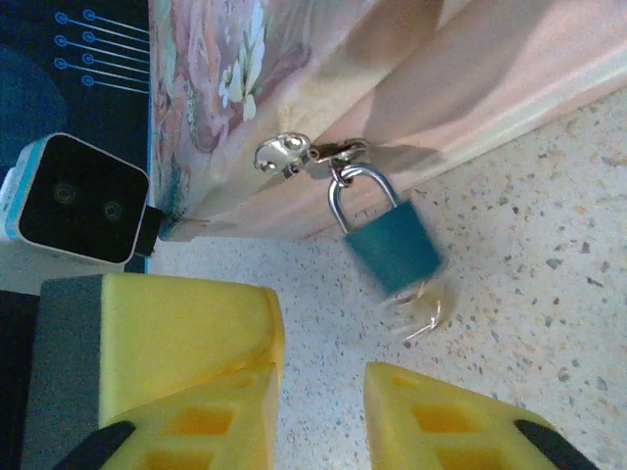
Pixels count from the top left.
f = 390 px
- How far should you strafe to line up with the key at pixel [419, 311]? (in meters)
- 0.043 m right
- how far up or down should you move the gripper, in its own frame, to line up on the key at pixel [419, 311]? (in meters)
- 0.028 m down
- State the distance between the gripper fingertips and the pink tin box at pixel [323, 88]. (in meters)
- 0.067 m
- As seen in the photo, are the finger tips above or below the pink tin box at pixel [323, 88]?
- below
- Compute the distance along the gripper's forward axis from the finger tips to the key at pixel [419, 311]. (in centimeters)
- 6.4 cm
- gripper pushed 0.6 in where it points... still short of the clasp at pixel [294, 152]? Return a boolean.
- true
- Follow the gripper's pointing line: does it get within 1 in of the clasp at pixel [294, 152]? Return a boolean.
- false
